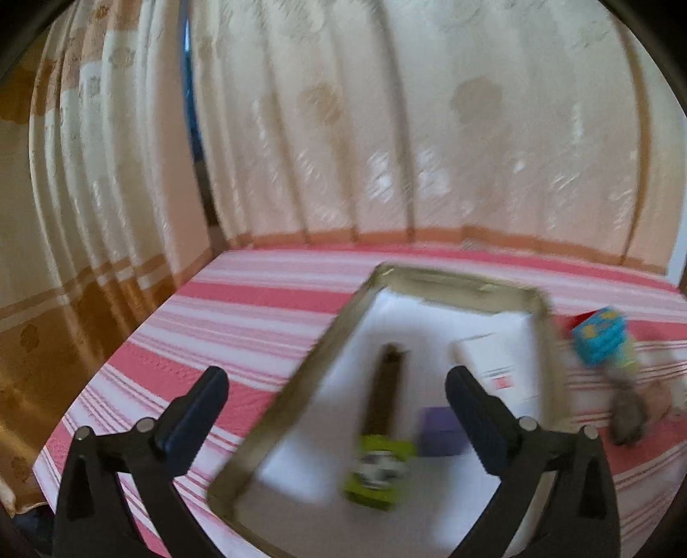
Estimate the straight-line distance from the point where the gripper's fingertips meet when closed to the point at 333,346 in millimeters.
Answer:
89

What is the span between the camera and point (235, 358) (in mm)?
262

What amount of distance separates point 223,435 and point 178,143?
0.470 meters

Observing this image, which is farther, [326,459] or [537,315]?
[537,315]

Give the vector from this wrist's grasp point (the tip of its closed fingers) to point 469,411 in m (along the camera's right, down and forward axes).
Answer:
(0.048, 0.008, -0.052)

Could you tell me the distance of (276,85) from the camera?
12.64 inches

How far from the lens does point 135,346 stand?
287mm

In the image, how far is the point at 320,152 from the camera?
15.41 inches

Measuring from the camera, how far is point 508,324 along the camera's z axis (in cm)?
24.5

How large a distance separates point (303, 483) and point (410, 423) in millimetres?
90

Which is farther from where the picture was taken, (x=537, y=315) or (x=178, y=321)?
(x=178, y=321)

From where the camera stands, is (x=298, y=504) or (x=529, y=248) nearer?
(x=298, y=504)

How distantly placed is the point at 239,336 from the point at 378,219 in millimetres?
292

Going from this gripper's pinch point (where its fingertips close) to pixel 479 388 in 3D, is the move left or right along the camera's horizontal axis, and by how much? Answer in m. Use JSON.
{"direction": "right", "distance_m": 0.053}

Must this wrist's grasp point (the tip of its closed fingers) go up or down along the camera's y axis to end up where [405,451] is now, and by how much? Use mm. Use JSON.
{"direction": "down", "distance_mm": 57}

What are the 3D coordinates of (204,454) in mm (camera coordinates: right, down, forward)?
(-108, 131, 165)

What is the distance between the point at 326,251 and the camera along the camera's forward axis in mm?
467

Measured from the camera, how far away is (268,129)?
0.372m

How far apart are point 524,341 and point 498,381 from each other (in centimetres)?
9.2

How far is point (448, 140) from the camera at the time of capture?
0.320 m

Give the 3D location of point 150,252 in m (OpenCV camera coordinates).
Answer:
(-0.453, -0.101, 0.518)

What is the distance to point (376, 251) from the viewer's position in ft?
1.470

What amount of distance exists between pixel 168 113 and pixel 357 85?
1.065 feet

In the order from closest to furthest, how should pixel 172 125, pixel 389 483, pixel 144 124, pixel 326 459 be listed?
pixel 389 483 → pixel 326 459 → pixel 144 124 → pixel 172 125

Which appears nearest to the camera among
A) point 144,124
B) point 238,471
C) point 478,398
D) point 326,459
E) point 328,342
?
point 478,398

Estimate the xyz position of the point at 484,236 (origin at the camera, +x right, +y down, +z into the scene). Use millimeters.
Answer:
(266, -102, 410)

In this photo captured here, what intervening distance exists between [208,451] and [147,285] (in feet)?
1.782
